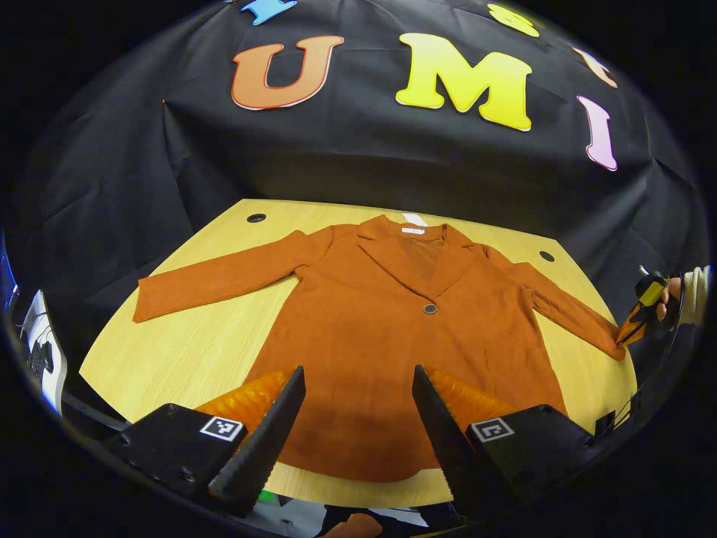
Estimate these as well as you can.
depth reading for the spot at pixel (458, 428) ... 69 mm
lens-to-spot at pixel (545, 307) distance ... 359 mm
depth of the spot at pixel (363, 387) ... 254 mm
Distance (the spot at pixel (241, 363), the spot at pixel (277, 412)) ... 231 mm
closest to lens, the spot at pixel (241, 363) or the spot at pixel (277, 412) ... the spot at pixel (277, 412)
